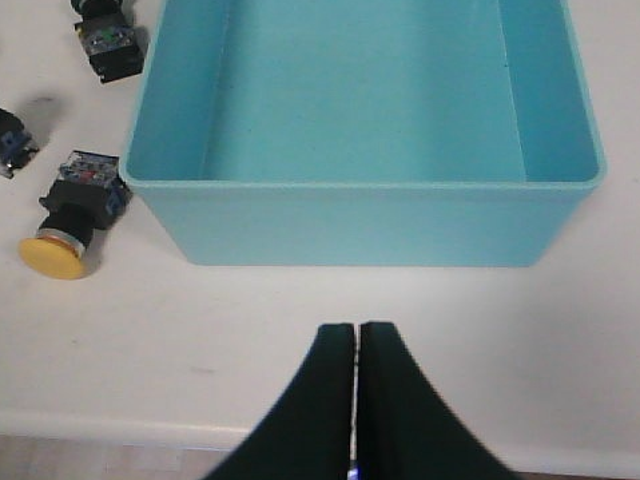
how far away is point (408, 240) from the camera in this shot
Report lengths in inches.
Roughly 14.5 inches.
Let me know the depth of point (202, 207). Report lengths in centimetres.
Roughly 34.1 centimetres.
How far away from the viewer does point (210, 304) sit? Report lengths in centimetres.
Roughly 40.3 centimetres.
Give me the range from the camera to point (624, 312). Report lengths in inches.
Roughly 15.2 inches.
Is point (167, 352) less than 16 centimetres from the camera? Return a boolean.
False
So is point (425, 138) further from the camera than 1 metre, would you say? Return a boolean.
False
